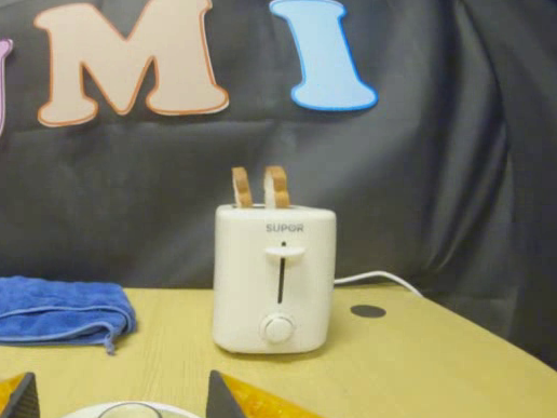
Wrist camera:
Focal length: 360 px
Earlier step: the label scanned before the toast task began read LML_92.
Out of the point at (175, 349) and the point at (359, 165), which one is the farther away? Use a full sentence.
Given the point at (175, 349) and the point at (359, 165), the farther one from the lens is the point at (359, 165).

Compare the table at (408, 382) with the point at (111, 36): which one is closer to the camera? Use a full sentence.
The table at (408, 382) and the point at (111, 36) differ in depth, and the closer of them is the table at (408, 382).

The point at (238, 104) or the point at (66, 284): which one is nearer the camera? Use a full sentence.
Of the point at (238, 104) and the point at (66, 284), the shallower in depth is the point at (66, 284).

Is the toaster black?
No, it's white.

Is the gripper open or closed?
Open.

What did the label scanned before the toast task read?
LML_92

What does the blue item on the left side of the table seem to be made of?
It seems to be made of soft fabric, like a towel.

